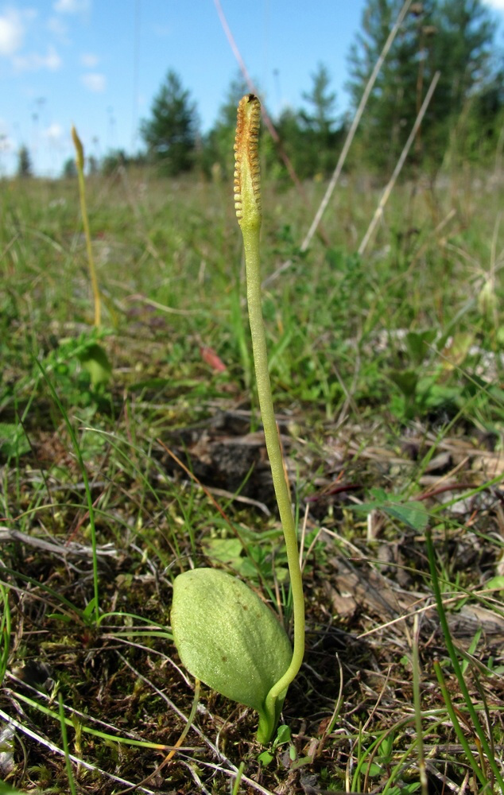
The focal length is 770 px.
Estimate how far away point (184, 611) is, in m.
0.21
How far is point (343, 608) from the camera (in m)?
0.26
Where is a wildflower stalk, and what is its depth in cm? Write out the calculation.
Pixel: (263, 375)
Endpoints: (244, 98), (268, 738)
Span in pixels = sqrt((268 - 244)**2 + (738 - 98)**2) = 640 px
True span ~ 15.2 cm
Distance = focal length * true span / span in pixels = 770 * 15.2 / 640 = 18.3 cm
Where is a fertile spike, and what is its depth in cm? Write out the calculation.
Pixel: (247, 164)
Endpoints: (247, 94), (247, 227)
Span in pixels = 227 - 94 = 133 px
True span ~ 3.0 cm
Distance = focal length * true span / span in pixels = 770 * 3.0 / 133 = 17.4 cm
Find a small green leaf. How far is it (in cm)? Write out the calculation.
Pixel: (228, 637)
Endpoints: (184, 573), (279, 710)
Span in pixels = sqrt((279 - 184)**2 + (710 - 573)**2) = 167 px
True span ~ 4.5 cm
Distance = focal length * true span / span in pixels = 770 * 4.5 / 167 = 20.7 cm
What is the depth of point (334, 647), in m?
0.25
